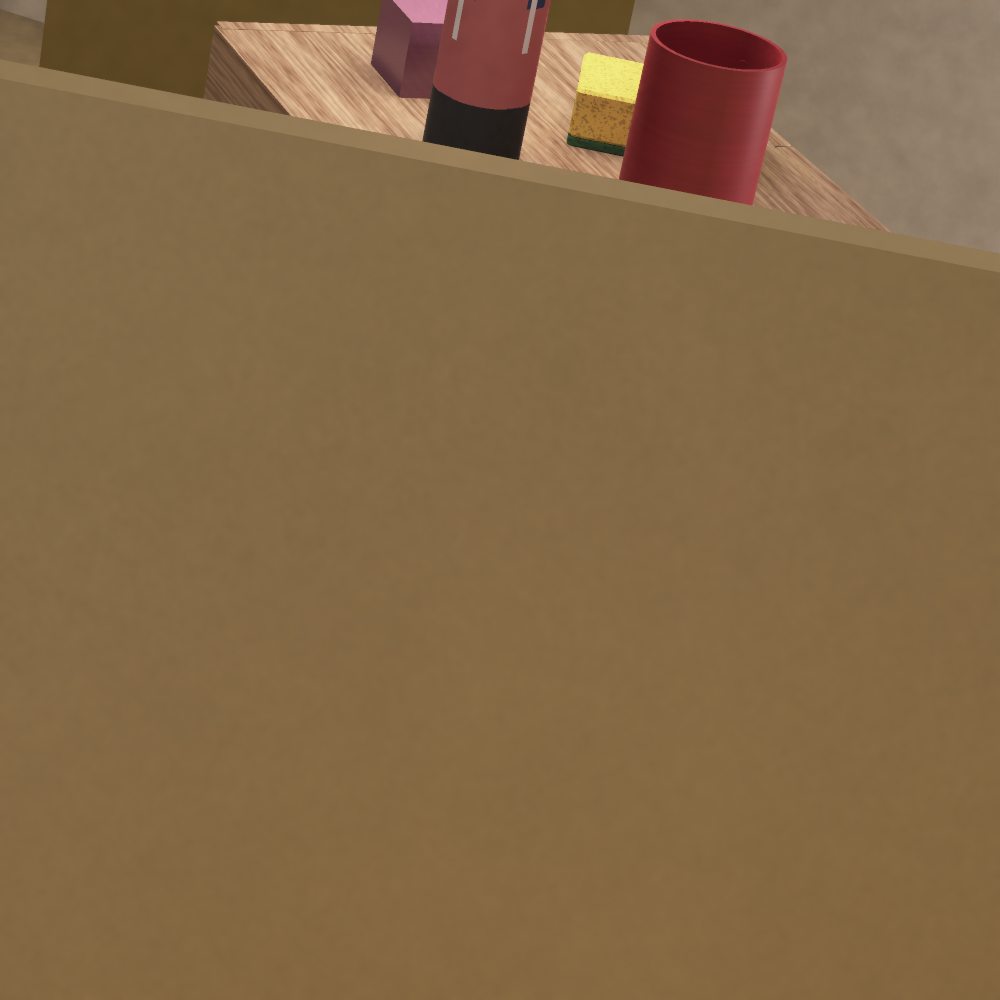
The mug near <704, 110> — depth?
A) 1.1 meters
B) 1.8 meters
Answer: B) 1.8 meters
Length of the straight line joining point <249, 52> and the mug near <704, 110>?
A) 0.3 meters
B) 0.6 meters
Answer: A) 0.3 meters
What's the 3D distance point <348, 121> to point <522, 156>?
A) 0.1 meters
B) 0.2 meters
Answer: A) 0.1 meters
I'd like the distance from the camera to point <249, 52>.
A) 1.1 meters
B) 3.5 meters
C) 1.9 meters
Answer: C) 1.9 meters
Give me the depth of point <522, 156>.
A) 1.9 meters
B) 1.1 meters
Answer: A) 1.9 meters
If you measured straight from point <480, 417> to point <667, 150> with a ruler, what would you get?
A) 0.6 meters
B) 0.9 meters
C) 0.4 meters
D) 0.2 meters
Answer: A) 0.6 meters
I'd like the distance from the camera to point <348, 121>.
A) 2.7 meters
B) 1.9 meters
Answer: B) 1.9 meters
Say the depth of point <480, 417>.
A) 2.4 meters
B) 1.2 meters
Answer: B) 1.2 meters
